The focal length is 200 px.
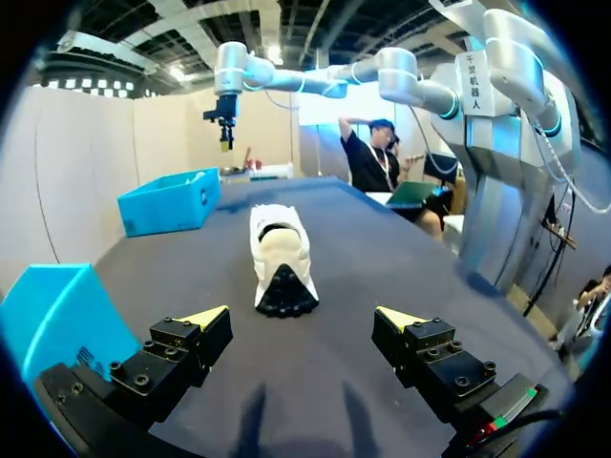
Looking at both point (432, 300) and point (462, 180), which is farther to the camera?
point (462, 180)

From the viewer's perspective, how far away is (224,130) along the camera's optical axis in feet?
1.706

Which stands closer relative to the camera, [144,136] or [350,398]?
[350,398]

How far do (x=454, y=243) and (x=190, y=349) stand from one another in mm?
1795

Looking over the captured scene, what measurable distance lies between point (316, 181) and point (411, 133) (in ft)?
6.816

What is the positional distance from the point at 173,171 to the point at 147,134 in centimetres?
68.1

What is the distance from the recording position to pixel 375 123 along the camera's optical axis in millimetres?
1436

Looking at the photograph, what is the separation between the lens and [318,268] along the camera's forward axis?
37.5cm

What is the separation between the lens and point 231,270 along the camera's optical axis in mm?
369

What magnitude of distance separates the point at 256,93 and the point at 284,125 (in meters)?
0.590

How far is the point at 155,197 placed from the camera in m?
0.472

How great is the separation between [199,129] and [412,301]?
2.967 metres

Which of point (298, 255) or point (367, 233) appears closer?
point (298, 255)

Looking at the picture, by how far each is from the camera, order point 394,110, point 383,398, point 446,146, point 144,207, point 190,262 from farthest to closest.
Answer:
point 446,146, point 394,110, point 144,207, point 190,262, point 383,398

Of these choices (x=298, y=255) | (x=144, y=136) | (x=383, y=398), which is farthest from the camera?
(x=144, y=136)

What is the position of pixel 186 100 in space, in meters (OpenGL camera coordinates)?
(-1.653, 1.879, -2.030)

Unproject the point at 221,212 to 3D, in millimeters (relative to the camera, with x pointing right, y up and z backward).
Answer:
(-294, 76, -674)

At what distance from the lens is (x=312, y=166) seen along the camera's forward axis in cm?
231.9

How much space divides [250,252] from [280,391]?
0.308 meters

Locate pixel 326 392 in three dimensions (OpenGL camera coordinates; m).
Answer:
(0.024, -0.168, -0.164)

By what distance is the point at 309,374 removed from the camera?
0.611 ft

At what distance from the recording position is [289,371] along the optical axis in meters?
0.189

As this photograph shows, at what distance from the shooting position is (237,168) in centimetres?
190.7
